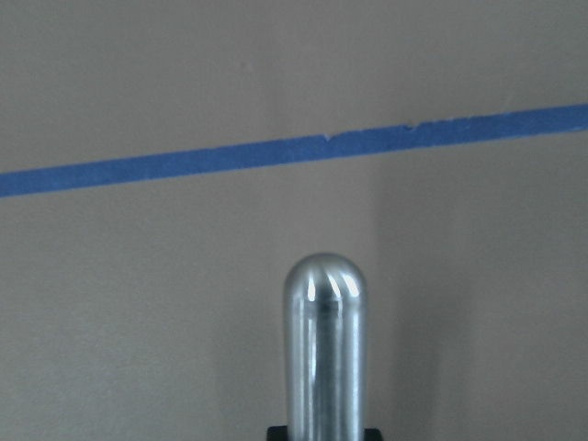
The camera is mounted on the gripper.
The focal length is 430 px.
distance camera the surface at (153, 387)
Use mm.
It's about 214 mm away.

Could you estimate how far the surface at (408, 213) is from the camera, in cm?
Approximately 19.3 cm.

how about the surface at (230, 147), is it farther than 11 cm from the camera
yes

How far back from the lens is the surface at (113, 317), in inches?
It's roughly 8.2 in from the lens.

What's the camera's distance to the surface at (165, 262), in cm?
It's 20.3 cm away.

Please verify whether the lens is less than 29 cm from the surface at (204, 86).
yes

